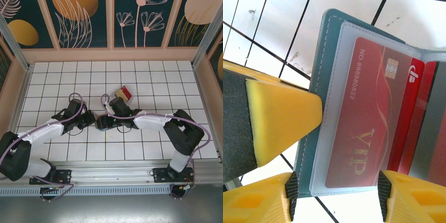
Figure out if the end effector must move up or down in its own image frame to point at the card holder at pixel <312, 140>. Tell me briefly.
Up.
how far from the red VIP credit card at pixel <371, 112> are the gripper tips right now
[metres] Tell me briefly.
Approximately 0.043 m.
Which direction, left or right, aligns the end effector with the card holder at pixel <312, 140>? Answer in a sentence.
I'm going with left.
